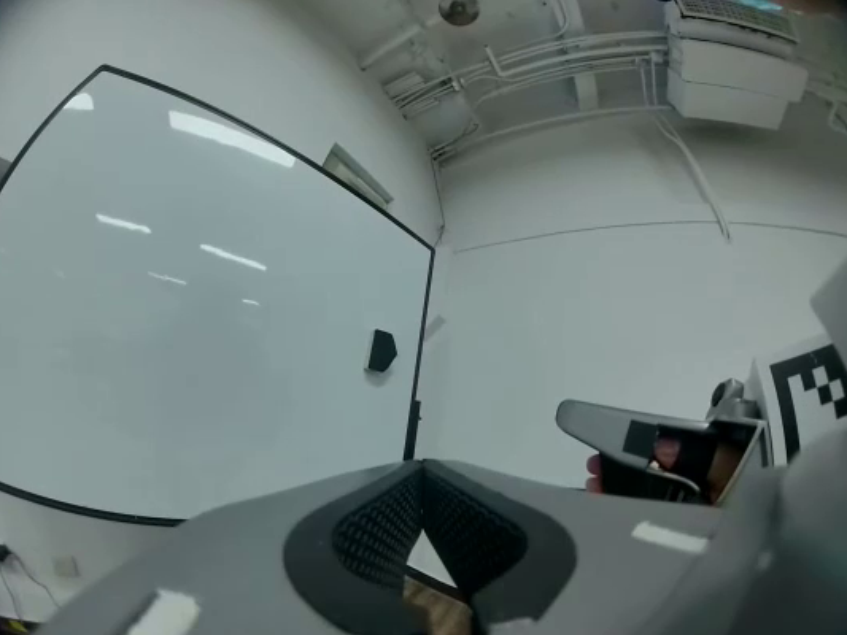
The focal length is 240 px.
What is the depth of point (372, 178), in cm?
110.6
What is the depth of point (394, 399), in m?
0.716
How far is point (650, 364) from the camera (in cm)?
86.6
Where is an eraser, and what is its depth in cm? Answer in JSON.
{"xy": [383, 351], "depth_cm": 64.7}
